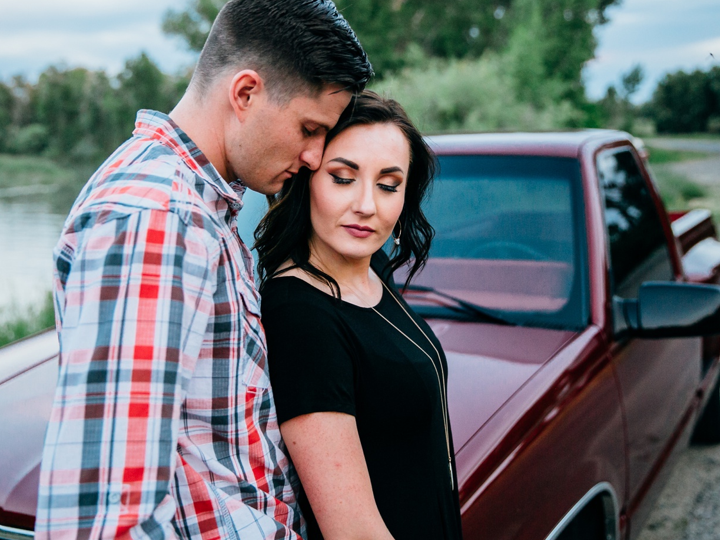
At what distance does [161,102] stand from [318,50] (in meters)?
17.6

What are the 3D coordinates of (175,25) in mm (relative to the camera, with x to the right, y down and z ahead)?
(-7075, -9376, 26186)

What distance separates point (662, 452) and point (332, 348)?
232 cm

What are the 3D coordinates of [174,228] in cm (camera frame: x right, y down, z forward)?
(-28, -6, 103)

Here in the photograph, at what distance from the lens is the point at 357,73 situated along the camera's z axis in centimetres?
141

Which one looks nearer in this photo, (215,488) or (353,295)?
(215,488)

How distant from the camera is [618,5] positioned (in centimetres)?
3029

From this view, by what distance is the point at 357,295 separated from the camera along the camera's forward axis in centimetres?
156

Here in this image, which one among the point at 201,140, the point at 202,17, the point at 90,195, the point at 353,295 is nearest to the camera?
the point at 90,195

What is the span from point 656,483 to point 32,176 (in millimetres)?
15321

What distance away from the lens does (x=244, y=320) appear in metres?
1.19

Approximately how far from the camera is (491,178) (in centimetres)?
283

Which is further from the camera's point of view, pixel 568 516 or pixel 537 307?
pixel 537 307

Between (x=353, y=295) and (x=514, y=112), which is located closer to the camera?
(x=353, y=295)

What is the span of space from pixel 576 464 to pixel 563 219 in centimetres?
97

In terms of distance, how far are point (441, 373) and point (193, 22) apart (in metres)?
27.0

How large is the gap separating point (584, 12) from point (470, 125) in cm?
880

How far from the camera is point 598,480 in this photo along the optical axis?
2.35 meters

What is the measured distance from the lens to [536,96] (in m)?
17.2

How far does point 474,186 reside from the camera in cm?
284

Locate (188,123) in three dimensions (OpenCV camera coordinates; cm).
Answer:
(-33, -28, 131)

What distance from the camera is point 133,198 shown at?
1.03m

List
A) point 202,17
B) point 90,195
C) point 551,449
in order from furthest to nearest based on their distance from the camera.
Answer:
1. point 202,17
2. point 551,449
3. point 90,195
